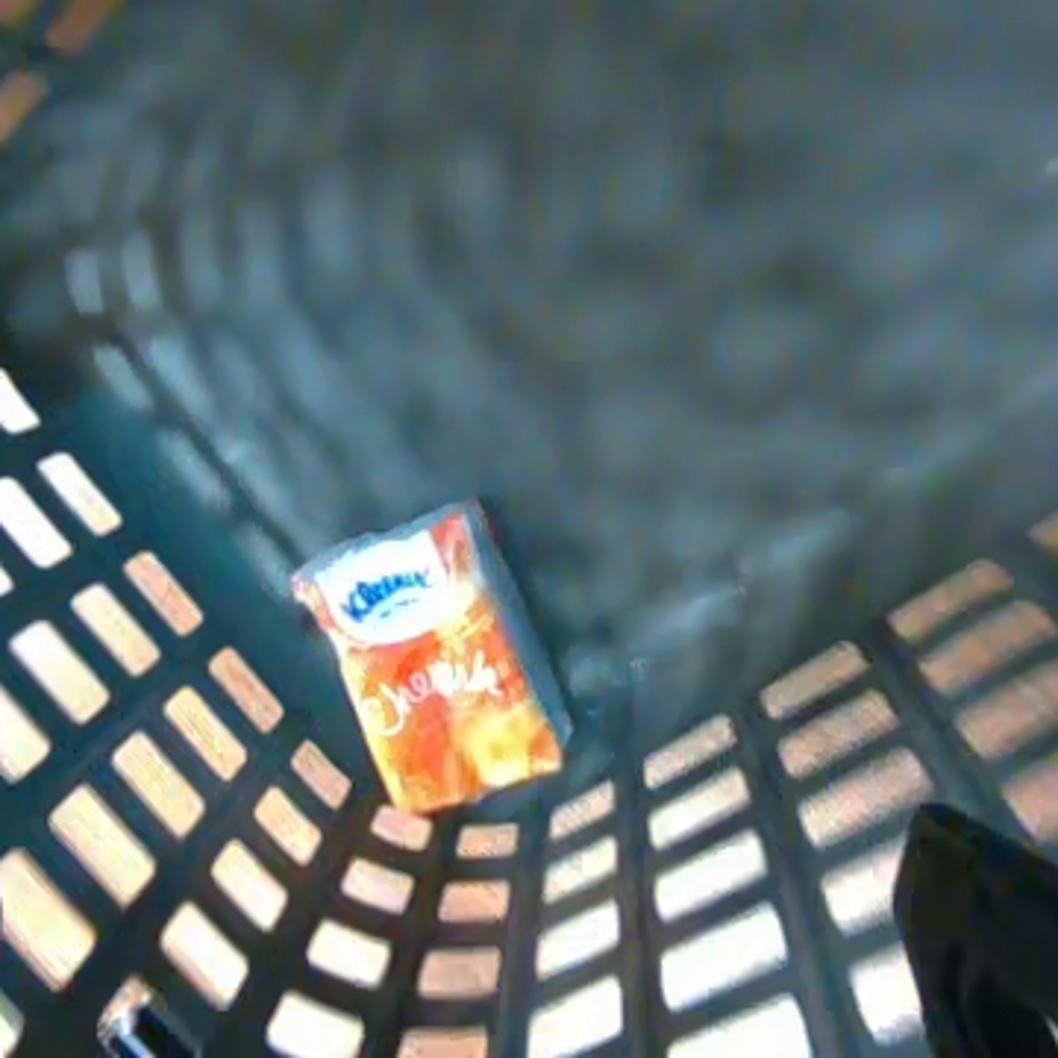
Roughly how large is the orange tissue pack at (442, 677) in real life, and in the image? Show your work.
Actual size ≈ 7.6 cm
Edges: (380, 535), (493, 793)
Apparent size = √((493 − 380)² + (793 − 535)²) = 282 px
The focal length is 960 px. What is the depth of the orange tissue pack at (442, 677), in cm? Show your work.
Depth = focal length × actual size / apparent size = 960 × 7.6 / 282 = 25.9 cm
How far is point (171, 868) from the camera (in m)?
0.214
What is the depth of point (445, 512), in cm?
25.0
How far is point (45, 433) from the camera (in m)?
0.260
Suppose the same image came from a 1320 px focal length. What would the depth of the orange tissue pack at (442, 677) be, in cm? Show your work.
Depth = focal length × actual size / apparent size = 1320 × 7.6 / 282 = 35.6 cm
